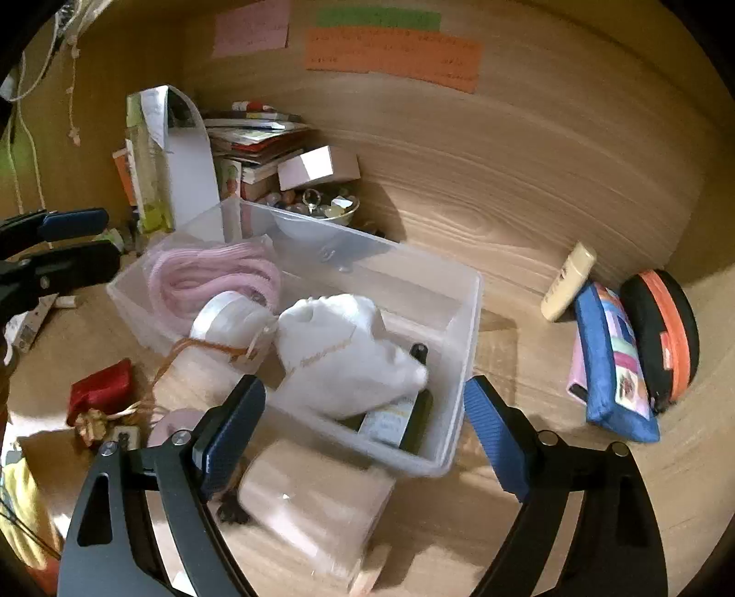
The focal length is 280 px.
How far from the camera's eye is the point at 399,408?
0.160 metres

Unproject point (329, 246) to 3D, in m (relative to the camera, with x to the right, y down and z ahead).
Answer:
(-0.031, -0.054, 0.254)

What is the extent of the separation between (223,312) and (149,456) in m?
0.116

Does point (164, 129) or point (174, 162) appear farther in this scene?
point (174, 162)

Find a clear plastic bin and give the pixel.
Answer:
[464,322]

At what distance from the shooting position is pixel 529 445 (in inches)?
2.50

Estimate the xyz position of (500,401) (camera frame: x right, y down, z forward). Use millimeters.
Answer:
(48, 33, 87)

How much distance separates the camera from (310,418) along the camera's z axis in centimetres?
12.1

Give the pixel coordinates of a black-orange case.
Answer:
[662,335]

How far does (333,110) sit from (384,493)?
373 millimetres

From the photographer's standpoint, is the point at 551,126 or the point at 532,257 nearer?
the point at 551,126

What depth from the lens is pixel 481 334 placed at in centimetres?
26.9

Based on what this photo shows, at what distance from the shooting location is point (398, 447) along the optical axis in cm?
14.4

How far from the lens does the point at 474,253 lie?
338mm

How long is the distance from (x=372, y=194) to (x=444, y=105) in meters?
0.147

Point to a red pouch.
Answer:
(99,388)

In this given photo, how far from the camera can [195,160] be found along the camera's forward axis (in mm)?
251

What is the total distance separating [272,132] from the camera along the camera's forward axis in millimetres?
253

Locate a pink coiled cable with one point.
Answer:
(216,271)

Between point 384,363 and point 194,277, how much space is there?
16.6 cm

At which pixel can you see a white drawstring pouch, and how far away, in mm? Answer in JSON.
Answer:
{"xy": [349, 354], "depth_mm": 155}

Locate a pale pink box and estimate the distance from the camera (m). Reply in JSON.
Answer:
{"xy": [313, 496], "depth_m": 0.106}

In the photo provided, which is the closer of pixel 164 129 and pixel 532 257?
pixel 164 129
